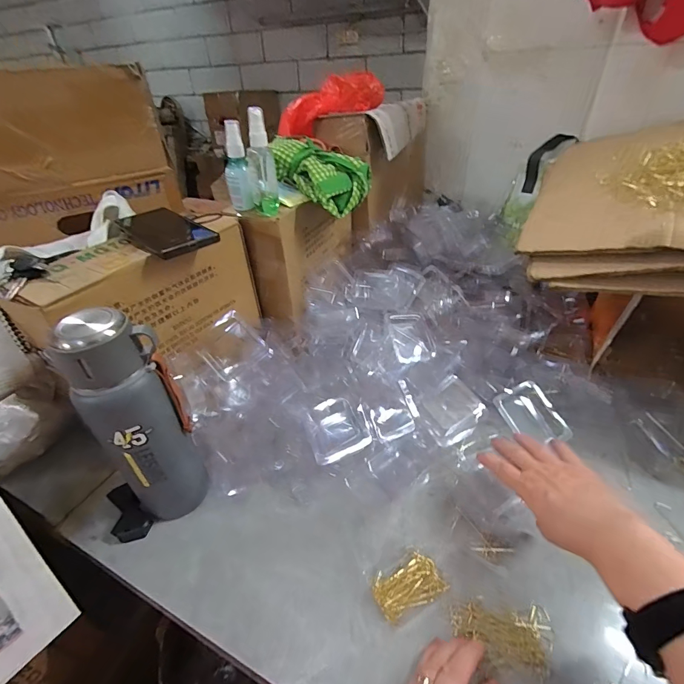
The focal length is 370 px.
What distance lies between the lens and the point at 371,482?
1.606 feet

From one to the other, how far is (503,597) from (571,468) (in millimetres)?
150

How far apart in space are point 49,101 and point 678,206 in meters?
0.861

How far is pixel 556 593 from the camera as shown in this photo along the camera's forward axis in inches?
15.19

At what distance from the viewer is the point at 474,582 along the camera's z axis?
1.298 feet

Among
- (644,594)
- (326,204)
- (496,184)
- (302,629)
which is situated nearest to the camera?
(644,594)

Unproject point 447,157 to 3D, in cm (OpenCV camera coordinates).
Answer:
(28.0, -49.2, 99.4)

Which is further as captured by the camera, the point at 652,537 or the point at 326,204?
the point at 326,204

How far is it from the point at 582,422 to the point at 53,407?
0.816 meters

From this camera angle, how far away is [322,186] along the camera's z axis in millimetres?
570

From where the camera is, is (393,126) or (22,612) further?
(393,126)

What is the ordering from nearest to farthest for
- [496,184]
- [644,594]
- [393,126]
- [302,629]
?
[644,594], [302,629], [393,126], [496,184]

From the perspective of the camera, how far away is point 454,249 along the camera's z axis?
0.789 metres

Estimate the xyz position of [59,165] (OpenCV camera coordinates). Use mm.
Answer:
(-438, -274, 579)

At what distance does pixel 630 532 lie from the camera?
28.7 cm

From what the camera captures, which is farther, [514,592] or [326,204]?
[326,204]

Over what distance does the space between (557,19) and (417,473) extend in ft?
3.041

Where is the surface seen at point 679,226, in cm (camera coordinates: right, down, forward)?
(41.9, -14.4, 46.4)

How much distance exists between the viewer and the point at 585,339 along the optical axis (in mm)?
755

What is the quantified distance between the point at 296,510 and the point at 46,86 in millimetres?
662

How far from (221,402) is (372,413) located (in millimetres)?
216

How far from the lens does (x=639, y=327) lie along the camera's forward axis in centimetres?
72.0

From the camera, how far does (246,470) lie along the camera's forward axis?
1.678 feet
